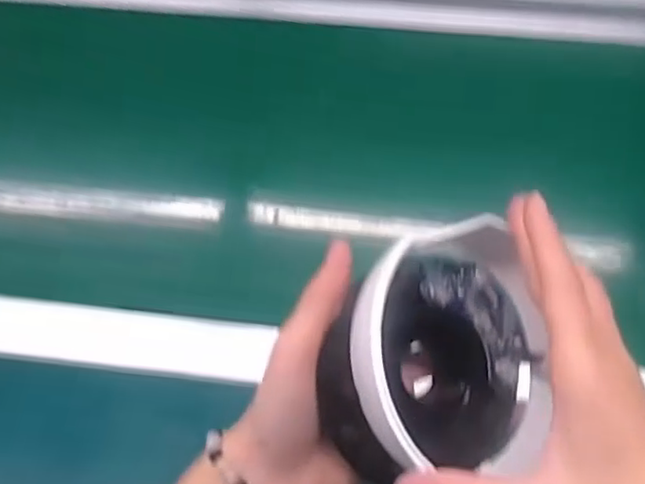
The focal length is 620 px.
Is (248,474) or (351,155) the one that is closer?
(248,474)

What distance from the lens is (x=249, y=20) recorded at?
112.4 centimetres

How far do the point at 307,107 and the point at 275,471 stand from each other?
95.4 centimetres

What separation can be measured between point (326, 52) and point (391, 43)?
12.1cm

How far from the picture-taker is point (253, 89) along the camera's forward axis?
115.1cm

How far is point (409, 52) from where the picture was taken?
111.8cm

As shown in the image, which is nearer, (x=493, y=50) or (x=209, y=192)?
(x=493, y=50)

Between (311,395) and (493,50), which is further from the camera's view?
(493,50)

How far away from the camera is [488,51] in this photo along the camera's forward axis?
1.091m

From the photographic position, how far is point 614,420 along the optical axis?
21.8 centimetres

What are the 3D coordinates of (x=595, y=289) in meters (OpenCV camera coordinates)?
(0.121, 0.021, 0.263)

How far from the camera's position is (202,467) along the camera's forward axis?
28.2 cm

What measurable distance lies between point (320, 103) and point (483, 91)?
1.003 ft

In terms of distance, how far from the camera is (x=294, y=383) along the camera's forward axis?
0.273 m

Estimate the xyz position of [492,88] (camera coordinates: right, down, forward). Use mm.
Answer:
(319, -287, 1116)

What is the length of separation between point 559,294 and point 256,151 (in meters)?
0.979

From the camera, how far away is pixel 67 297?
973 mm

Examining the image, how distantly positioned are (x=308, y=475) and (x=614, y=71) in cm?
99.3

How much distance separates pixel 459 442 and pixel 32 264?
2.513 ft

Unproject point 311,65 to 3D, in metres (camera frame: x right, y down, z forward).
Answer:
(-0.015, -0.324, 1.141)

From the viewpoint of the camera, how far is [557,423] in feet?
0.731

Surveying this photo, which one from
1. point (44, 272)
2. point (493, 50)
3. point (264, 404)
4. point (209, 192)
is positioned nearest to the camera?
point (264, 404)

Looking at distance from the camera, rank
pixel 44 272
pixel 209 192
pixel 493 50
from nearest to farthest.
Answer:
pixel 44 272 < pixel 493 50 < pixel 209 192
